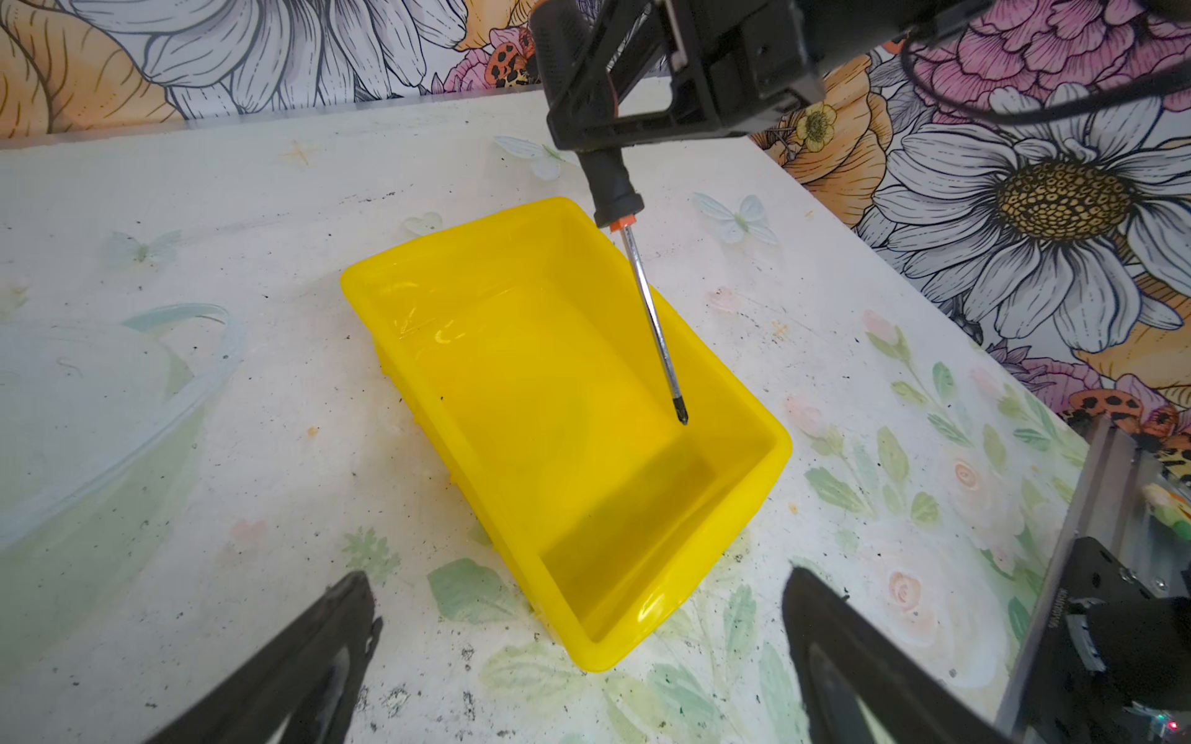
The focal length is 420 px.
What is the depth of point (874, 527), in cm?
33.6
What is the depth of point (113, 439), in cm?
23.9
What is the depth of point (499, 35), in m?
0.513
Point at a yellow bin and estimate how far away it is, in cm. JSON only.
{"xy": [614, 497], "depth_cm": 29.1}
